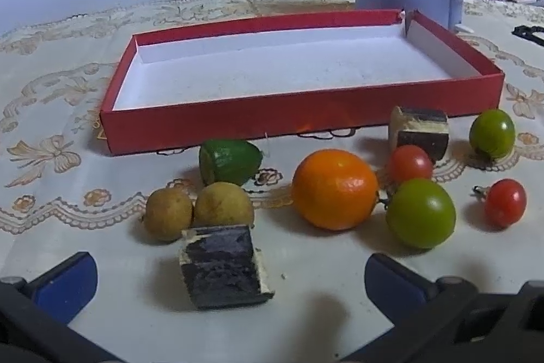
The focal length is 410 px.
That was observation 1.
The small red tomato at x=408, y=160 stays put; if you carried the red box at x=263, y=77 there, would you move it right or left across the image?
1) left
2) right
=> 2) right
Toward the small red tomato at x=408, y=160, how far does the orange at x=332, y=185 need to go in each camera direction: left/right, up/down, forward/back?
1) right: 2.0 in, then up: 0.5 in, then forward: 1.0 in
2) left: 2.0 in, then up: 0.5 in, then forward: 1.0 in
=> 1) right: 2.0 in, then up: 0.5 in, then forward: 1.0 in
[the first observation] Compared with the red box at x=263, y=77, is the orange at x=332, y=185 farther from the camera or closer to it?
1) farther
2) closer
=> 2) closer
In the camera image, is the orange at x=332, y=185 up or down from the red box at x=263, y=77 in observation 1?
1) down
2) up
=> 1) down
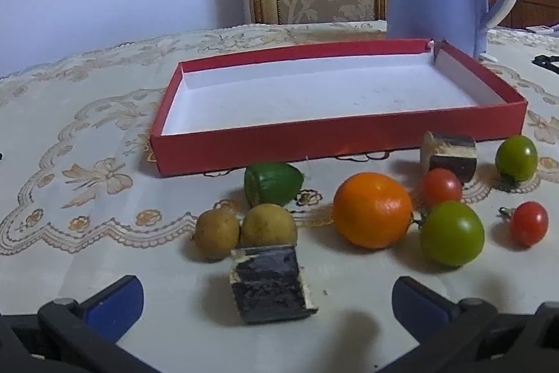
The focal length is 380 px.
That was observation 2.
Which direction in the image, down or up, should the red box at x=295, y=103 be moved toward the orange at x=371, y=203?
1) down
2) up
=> 1) down
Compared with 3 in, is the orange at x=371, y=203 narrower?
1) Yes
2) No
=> 1) Yes
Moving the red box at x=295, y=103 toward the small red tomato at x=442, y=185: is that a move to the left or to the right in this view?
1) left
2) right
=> 2) right
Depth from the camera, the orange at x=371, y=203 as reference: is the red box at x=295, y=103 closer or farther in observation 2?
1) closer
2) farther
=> 2) farther
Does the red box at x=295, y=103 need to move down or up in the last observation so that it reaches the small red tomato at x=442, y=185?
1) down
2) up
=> 1) down
